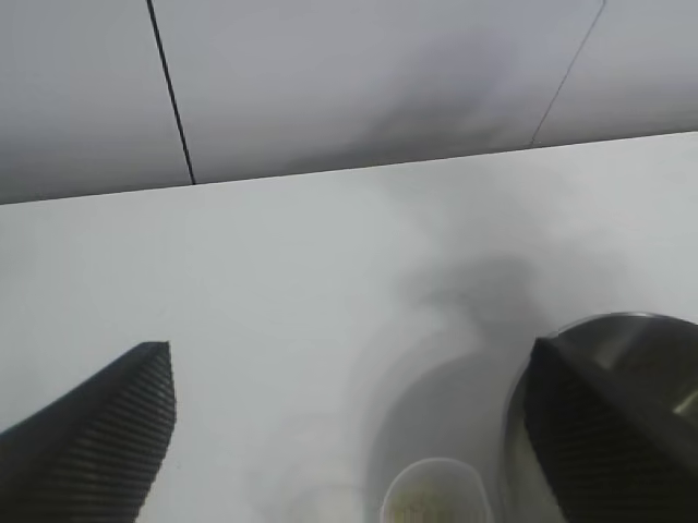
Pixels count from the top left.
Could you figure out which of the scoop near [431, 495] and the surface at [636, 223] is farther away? the surface at [636, 223]
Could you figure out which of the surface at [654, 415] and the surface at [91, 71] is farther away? the surface at [91, 71]
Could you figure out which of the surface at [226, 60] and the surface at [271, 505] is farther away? the surface at [226, 60]
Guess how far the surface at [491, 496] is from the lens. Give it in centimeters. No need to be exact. around 38 centimeters
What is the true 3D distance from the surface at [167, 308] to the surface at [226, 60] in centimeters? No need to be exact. around 23 centimeters
